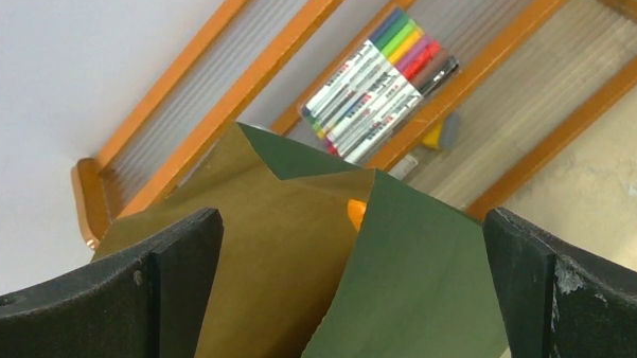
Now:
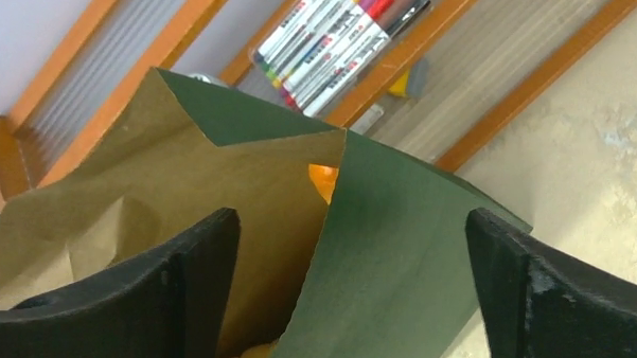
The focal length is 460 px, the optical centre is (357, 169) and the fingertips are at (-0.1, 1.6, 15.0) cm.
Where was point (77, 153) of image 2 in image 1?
[153, 190]
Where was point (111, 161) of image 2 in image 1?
[192, 194]
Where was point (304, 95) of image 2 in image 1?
[345, 145]
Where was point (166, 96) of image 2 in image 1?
[241, 142]
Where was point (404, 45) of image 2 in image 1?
[435, 102]
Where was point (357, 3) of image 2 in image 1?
[394, 66]
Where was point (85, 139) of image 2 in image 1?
[159, 178]
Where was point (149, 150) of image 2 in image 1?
[222, 188]
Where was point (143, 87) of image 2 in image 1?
[226, 138]
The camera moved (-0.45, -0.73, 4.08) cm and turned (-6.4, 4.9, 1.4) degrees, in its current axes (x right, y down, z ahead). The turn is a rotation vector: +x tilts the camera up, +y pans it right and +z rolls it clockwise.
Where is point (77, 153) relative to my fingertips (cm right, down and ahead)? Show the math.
Match in image 1: (153, 190)
Lens distortion: small
Without the rotation = (153, 190) rotated by (6.4, -4.9, -1.4) degrees = (104, 144)
Shift in x = 104 − 77 = 27 px
Pixels from centre = 104 − 357 = -253 px
Depth = (focal length × move right − pixels from centre × move ahead) / shift = (460 × (-0.45) − (-253) × 4.08) / 27 = (-207 − (-1032.24)) / 27 = 825.24 / 27 = 30.6 cm
Right of the camera ≈ -18.9 cm
Down from the camera ≈ -1.1 cm
From the fingertips = (right, down, depth) − fingertips = (-18.9, -1.1, 30.6) − (-0.1, 1.6, 15.0) = (-18.8, -2.7, 15.6) cm
Would the fingertips close on that exact spot? no
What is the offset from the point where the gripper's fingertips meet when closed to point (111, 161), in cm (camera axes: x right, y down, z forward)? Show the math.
Match in image 1: (192, 194)
Lens distortion: small
Without the rotation = (192, 194) rotated by (6.4, -4.9, -1.4) degrees = (146, 147)
Shift in x = 146 − 111 = 35 px
Pixels from centre = 146 − 357 = -211 px
Depth = (focal length × move right − pixels from centre × move ahead) / shift = (460 × (-0.45) − (-211) × 4.08) / 35 = (-207 − (-860.88)) / 35 = 653.88 / 35 = 18.7 cm
Right of the camera = (x − centre x) × depth / focal length = (111 − 357) × 18.7 / 460 = -10.0 cm
Down from the camera = (y − centre y) × depth / focal length = (161 − 169) × 18.7 / 460 = -0.3 cm
From the fingertips = (right, down, depth) − fingertips = (-10.0, -0.3, 18.7) − (-0.1, 1.6, 15.0) = (-9.9, -1.9, 3.7) cm
Would the fingertips close on that exact spot? no
